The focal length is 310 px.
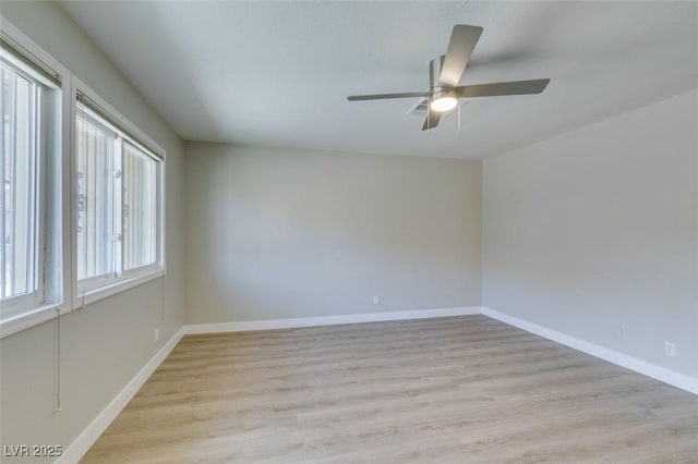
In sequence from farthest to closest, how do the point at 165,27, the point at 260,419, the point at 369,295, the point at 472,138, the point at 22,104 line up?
the point at 369,295
the point at 472,138
the point at 260,419
the point at 165,27
the point at 22,104

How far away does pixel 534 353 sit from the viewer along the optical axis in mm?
3232

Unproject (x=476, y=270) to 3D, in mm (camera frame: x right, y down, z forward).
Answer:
(1961, 598, 4801)

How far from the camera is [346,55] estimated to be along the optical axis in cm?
194

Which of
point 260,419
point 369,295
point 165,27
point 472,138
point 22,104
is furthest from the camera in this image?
point 369,295

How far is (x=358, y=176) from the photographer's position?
14.3 ft

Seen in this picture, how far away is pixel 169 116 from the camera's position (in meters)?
2.95

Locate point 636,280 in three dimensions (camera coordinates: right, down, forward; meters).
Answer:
(2.63, 0.44, 2.85)

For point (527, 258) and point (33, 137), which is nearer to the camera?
point (33, 137)

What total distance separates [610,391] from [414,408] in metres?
1.62

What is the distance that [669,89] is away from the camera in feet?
7.95

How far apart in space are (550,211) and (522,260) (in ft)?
2.45

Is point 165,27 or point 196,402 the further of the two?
point 196,402

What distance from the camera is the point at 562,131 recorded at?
3396 mm

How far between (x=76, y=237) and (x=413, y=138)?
3221 mm

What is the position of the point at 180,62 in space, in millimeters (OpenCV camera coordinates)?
(-1099, -1107, 2029)

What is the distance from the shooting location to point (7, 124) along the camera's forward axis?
1.32 meters

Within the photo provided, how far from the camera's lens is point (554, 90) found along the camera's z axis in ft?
7.95

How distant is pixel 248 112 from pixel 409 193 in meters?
2.53

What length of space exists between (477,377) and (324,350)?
1505mm

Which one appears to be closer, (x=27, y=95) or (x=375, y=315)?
(x=27, y=95)

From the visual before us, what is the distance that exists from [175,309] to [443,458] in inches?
118

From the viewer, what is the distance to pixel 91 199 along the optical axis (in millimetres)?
1956
